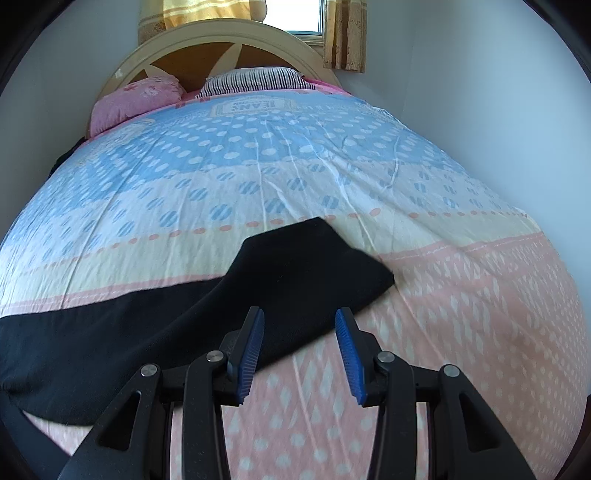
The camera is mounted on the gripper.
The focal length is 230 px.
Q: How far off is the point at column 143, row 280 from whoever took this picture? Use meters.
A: It's 0.208 meters away.
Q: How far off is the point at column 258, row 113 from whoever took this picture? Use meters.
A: It's 0.588 meters away.
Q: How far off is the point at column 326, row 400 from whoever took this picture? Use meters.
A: It's 0.139 meters away.
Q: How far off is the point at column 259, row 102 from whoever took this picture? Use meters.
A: It's 0.706 meters away.
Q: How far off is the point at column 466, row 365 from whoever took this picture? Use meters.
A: It's 0.141 meters away.
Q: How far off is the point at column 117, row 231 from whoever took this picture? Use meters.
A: It's 0.257 meters away.
